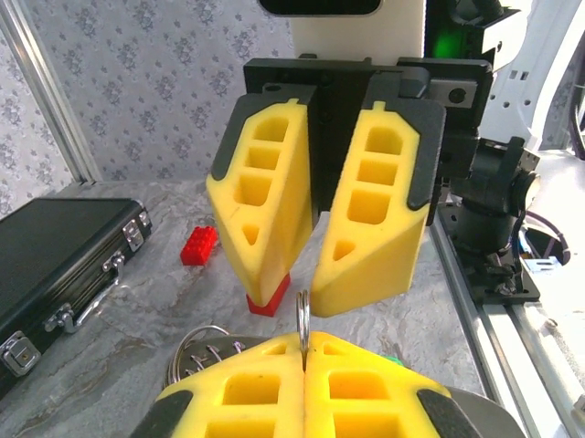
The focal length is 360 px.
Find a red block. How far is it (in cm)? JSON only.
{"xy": [197, 248], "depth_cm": 48.7}
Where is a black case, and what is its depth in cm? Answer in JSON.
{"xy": [66, 248], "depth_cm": 43.3}
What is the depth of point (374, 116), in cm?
11.2
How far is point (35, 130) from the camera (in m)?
0.716
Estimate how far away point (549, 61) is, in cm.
33.7
